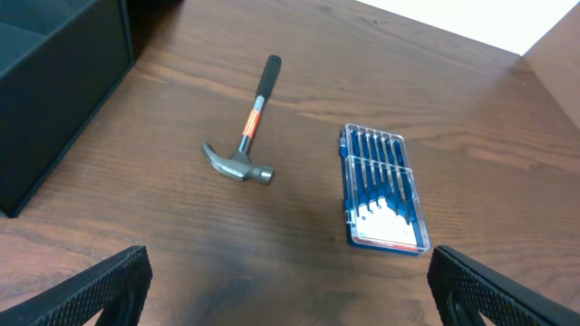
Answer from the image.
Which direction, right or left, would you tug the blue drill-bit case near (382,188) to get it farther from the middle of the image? right
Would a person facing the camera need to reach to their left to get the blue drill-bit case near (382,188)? yes
